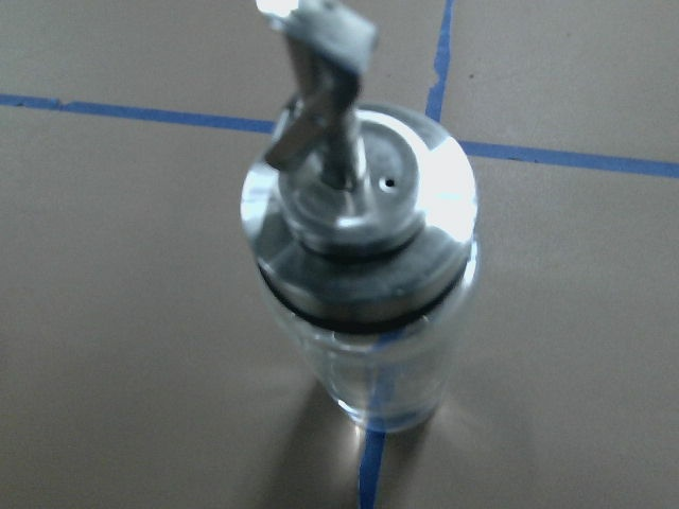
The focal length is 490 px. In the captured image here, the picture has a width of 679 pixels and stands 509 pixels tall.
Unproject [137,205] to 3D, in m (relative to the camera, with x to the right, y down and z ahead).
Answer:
(-0.130, -0.030, 0.313)

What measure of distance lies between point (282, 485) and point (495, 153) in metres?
0.22

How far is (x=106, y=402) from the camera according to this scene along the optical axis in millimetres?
262

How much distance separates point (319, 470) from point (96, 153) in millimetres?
252

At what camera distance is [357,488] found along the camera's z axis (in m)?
0.23

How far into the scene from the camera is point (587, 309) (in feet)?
0.84

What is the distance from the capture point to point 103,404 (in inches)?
10.28

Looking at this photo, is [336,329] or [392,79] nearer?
[336,329]

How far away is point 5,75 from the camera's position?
1.232 feet

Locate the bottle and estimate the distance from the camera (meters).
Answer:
[367, 276], 0.100 meters

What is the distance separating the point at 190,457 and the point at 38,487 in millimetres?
79

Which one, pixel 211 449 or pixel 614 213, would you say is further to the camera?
pixel 614 213

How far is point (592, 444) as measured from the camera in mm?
230

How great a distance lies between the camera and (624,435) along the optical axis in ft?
0.76

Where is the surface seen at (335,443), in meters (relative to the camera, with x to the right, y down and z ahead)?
(-0.002, 0.094, 0.241)

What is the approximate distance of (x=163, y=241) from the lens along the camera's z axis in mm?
300

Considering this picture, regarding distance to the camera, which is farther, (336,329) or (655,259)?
(655,259)

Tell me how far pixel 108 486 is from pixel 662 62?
0.41 metres
